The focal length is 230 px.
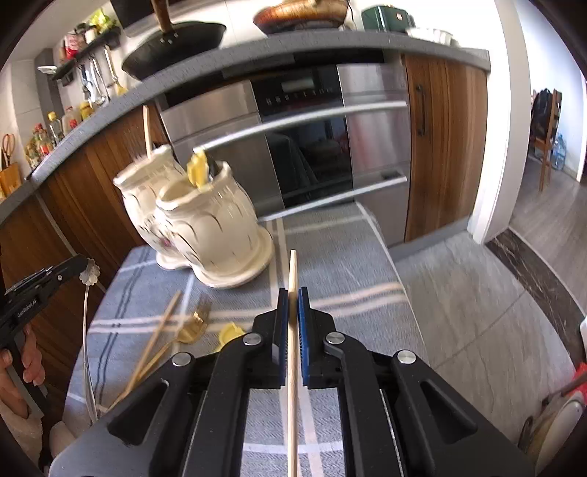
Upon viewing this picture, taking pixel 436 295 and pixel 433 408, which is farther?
pixel 436 295

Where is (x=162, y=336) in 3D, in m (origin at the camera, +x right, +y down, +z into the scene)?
(-0.144, 0.108, 0.208)

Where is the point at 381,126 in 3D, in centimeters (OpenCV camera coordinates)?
(22.9, -28.6, 48.4)

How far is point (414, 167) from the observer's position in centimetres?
57.7

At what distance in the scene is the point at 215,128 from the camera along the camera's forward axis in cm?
41.4

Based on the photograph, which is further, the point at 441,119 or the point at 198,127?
the point at 441,119

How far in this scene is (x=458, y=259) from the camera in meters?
0.76

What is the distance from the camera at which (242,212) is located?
20.4 cm

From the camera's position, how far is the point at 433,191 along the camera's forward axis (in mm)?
649

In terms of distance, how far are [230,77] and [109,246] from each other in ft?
1.84

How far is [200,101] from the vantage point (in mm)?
369

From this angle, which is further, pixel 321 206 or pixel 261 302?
pixel 321 206

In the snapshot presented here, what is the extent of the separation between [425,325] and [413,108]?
66.7 centimetres

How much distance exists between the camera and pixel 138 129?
0.36 m

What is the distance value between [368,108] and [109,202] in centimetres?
65.4

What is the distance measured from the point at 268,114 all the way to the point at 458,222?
2.931 feet

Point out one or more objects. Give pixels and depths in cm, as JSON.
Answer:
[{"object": "countertop", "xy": [256, 49], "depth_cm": 30.9}]

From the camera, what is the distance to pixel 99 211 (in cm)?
43.0
